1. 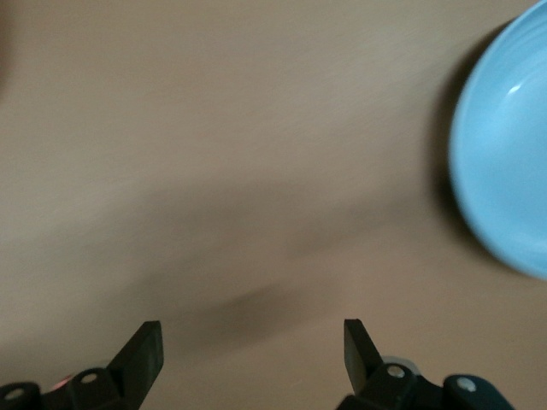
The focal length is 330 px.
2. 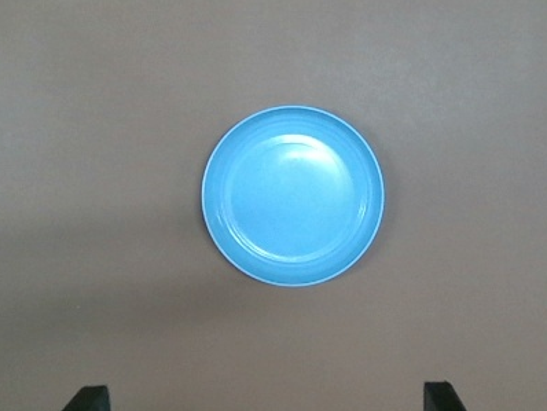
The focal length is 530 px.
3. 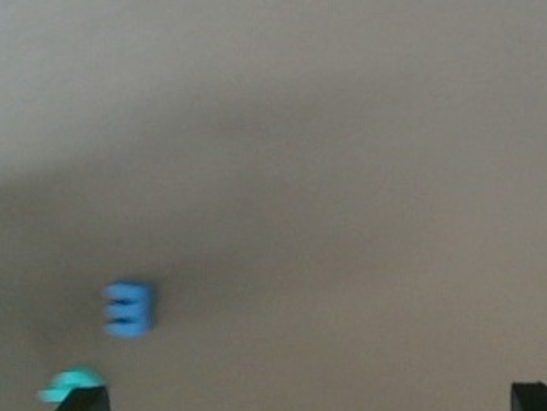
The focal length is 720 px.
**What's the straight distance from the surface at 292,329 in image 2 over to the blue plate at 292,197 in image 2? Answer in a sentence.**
The 3D distance between the surface at 292,329 in image 2 and the blue plate at 292,197 in image 2 comes to 15.5 cm.

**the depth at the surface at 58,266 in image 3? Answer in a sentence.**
The camera depth at the surface at 58,266 in image 3 is 50.4 cm.

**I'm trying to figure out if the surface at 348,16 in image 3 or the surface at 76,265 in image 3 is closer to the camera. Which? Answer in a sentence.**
Of the surface at 348,16 in image 3 and the surface at 76,265 in image 3, the lower depth value goes to the surface at 348,16 in image 3.

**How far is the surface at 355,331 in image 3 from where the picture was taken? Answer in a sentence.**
Measured from the camera, the surface at 355,331 in image 3 is 47.3 cm away.

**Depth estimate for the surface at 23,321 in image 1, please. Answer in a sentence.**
The surface at 23,321 in image 1 appears at a camera distance of 27.0 cm.

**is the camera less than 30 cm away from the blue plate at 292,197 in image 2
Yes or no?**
No

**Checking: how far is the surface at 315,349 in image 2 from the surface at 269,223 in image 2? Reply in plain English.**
Straight-line distance, the surface at 315,349 in image 2 to the surface at 269,223 in image 2: 15.9 cm.

